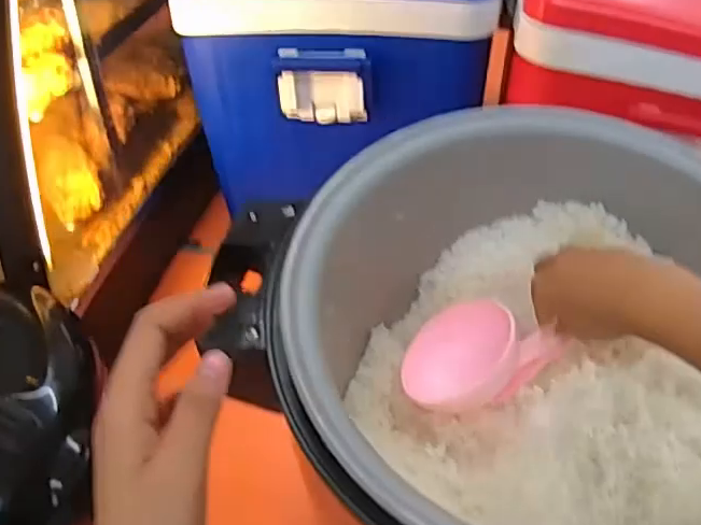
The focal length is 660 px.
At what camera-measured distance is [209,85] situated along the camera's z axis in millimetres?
665

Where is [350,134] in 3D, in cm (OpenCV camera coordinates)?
(-0.3, -13.1, 66.9)

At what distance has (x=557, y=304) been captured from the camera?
0.397m

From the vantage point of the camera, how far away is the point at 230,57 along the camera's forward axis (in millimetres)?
629

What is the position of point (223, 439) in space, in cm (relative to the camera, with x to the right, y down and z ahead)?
(-12.6, 16.7, 62.3)

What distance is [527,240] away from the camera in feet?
1.751

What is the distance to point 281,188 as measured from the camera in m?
0.689

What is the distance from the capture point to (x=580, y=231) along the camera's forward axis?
1.684 feet

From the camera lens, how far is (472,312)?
0.518 meters

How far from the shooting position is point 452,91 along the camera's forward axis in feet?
2.039

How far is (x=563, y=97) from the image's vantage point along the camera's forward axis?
553 mm
